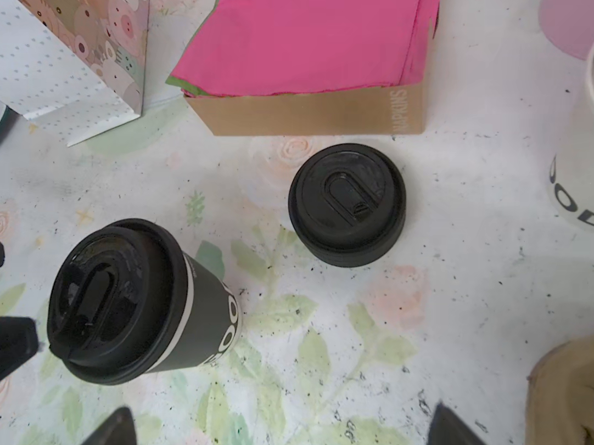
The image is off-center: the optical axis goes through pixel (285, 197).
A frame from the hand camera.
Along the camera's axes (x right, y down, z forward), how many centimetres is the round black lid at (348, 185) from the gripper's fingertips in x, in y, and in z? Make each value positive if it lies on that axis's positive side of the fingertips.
(4.9, -6.9, 18.0)
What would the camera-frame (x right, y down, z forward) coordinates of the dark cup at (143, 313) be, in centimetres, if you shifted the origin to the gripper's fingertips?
(-7.2, -0.2, 9.6)
